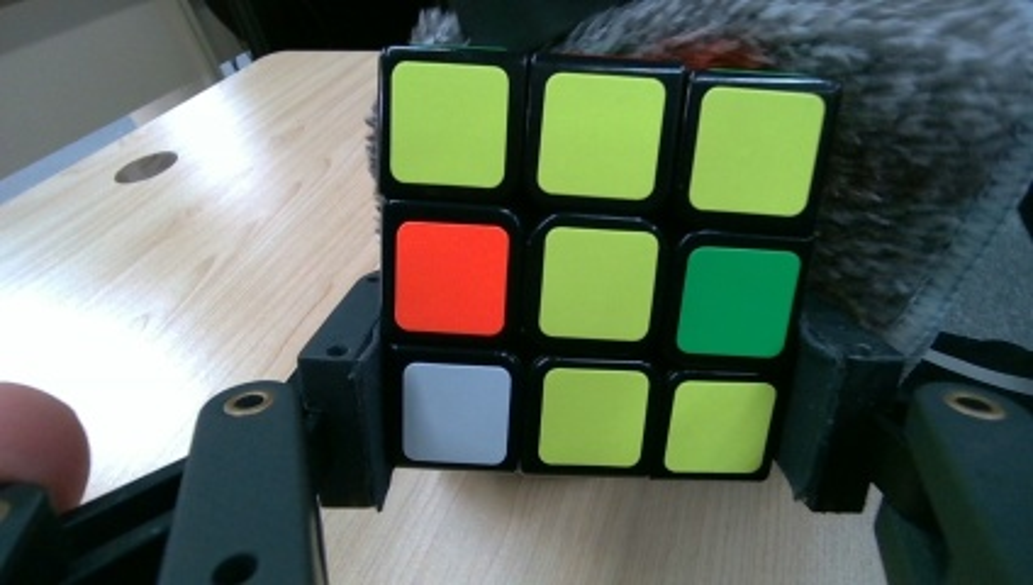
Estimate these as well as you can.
Operator: How far should the jaws open to grab the scrambled puzzle cube (centimetres)? Digits only.
Robot: 6.4
Operator: Could you estimate how far the grey fuzzy cloth is from the camera (centimetres)? Digits only.
Robot: 9.3
Operator: Measure how far the grey fuzzy cloth near (927,59) and the scrambled puzzle cube near (600,181) are from each other. Measure in centimetres. Digits only.
Robot: 6.7
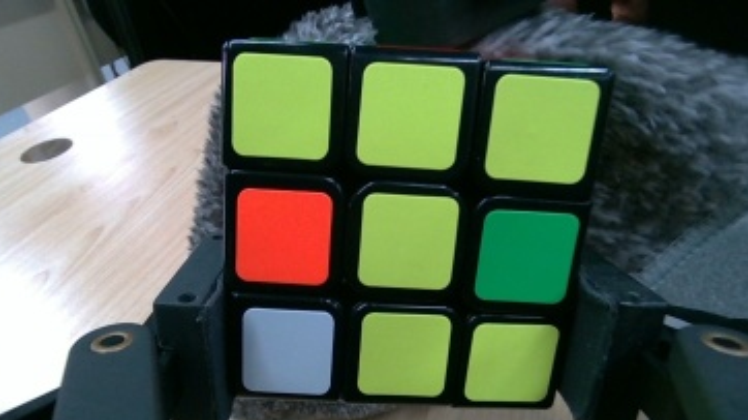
Operator: Could you estimate how far the grey fuzzy cloth is from the camera (centimetres)? Digits only.
Robot: 11.4
Operator: Measure how far the scrambled puzzle cube near (410,156) and the grey fuzzy cloth near (724,131) are from each other. Measure in centimetres. Digits only.
Robot: 9.5
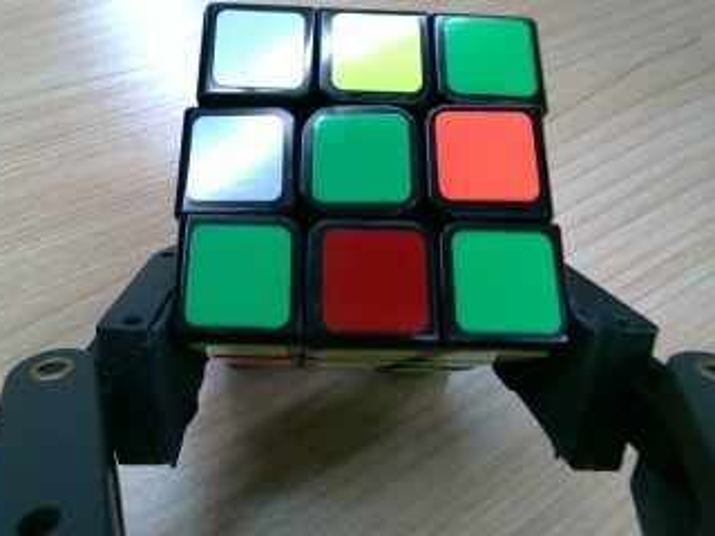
Operator: Could you estimate how far the cube near (360,168) is from the camera (centimetres)? Digits only.
Robot: 6.4
